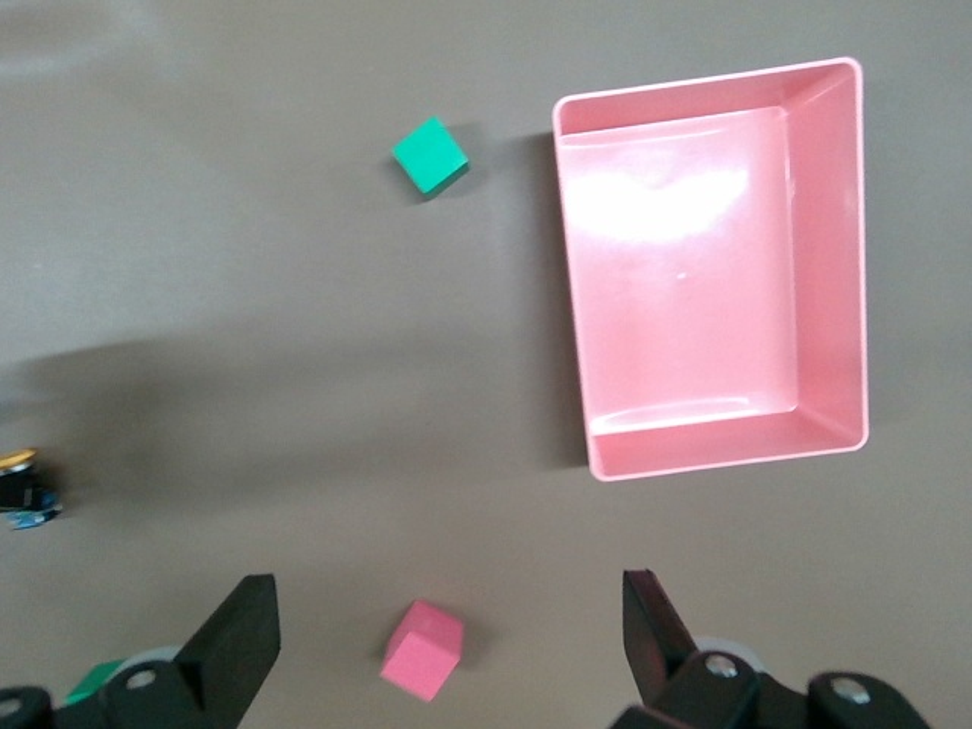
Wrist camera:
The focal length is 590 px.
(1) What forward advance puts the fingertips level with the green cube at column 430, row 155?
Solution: Approximately 375 mm
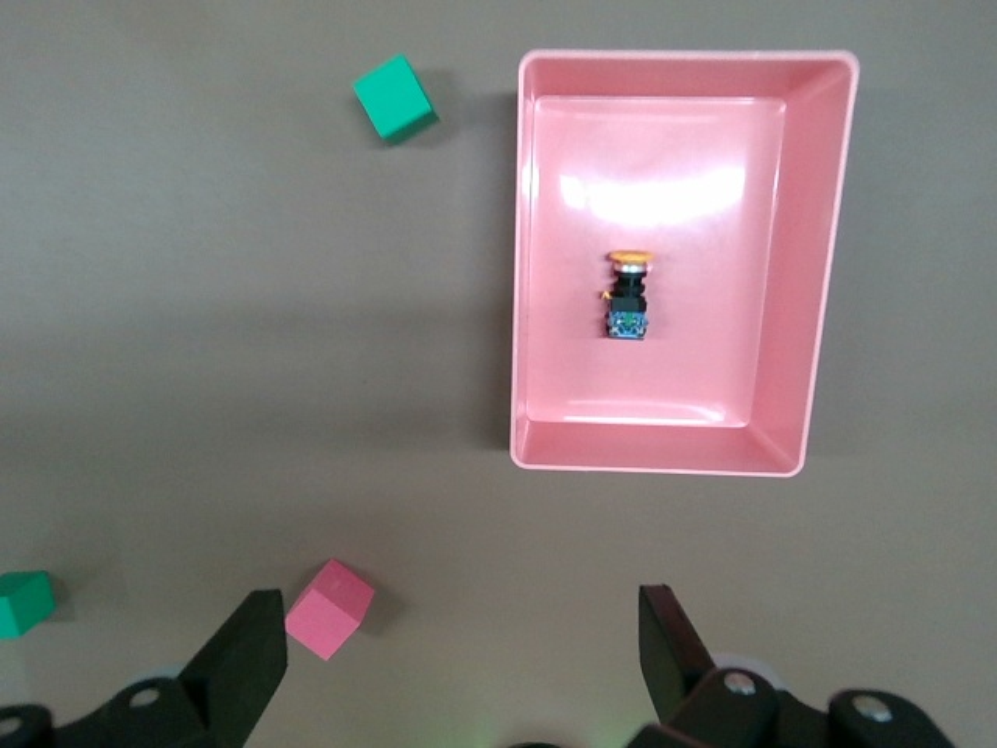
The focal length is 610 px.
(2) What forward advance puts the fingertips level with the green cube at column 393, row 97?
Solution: Approximately 356 mm
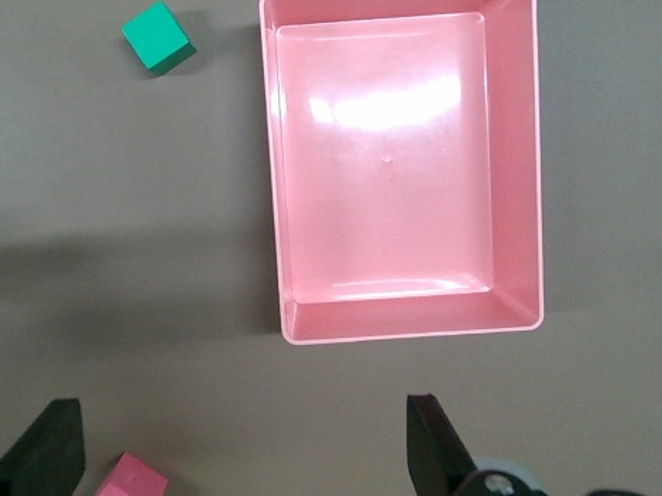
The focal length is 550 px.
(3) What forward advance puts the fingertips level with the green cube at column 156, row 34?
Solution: Approximately 393 mm
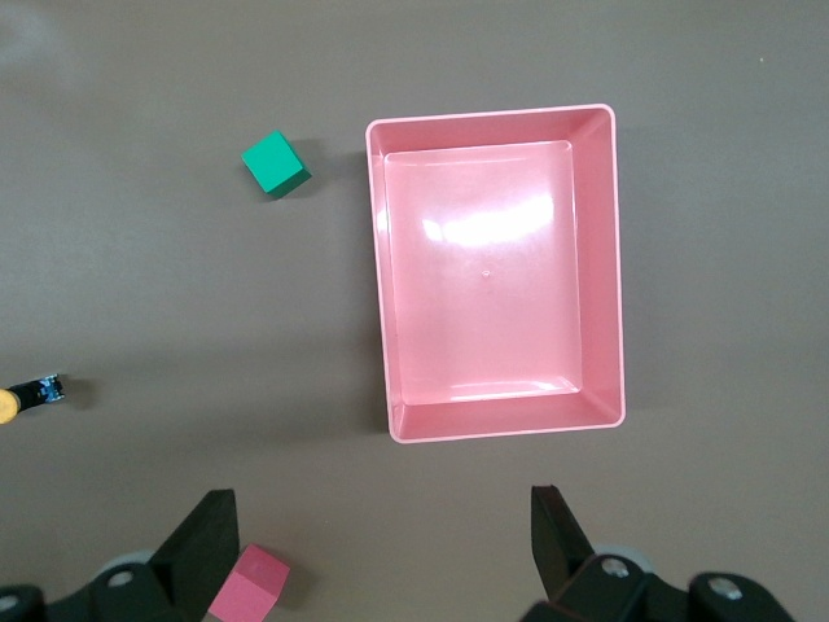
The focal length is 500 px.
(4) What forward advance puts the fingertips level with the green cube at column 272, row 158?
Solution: Approximately 388 mm
